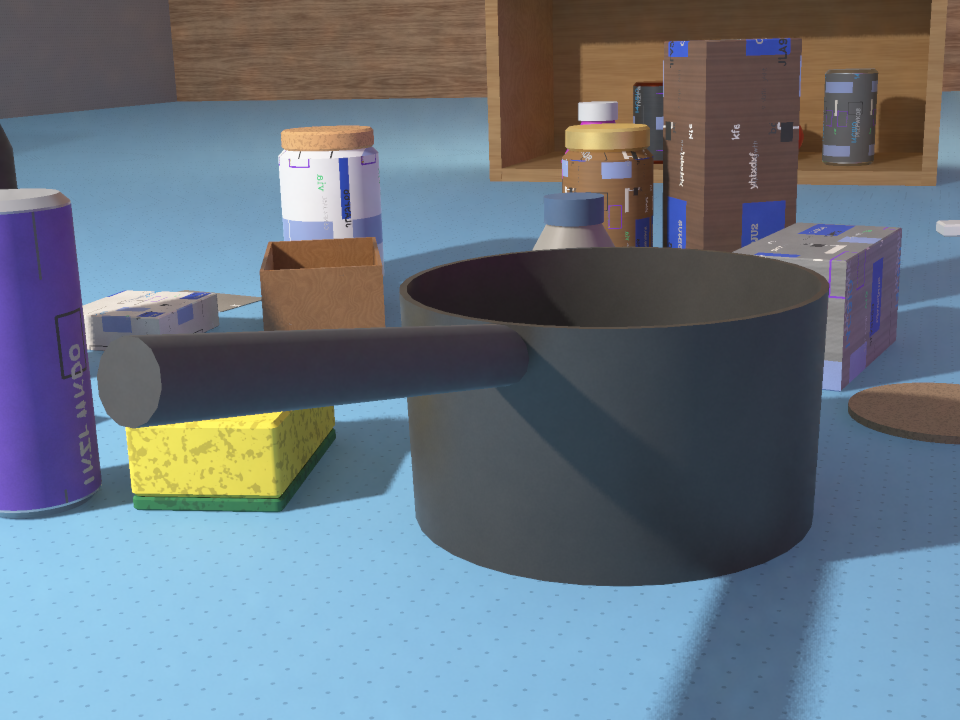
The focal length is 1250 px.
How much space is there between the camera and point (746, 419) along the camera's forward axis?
0.439m

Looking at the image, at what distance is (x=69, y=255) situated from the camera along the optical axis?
518 millimetres

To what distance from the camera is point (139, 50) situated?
14.501 ft

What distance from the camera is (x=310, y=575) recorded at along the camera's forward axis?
0.462m

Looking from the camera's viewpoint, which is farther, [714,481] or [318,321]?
[318,321]

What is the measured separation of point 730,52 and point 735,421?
402 millimetres

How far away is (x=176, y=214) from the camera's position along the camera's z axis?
1481 mm

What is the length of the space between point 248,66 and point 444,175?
2.922m

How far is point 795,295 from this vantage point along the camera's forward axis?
521 mm

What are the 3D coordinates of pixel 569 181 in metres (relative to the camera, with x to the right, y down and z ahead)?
(0.060, -0.119, 0.833)

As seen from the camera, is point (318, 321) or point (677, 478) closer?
point (677, 478)

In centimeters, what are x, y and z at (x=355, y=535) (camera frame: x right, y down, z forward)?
(-5.0, 7.0, 49.8)

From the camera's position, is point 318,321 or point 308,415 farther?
point 318,321

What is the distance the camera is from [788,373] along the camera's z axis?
0.447m

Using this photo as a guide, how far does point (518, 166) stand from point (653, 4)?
343mm

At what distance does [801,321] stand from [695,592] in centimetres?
10.4

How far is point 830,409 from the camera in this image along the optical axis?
2.116 ft

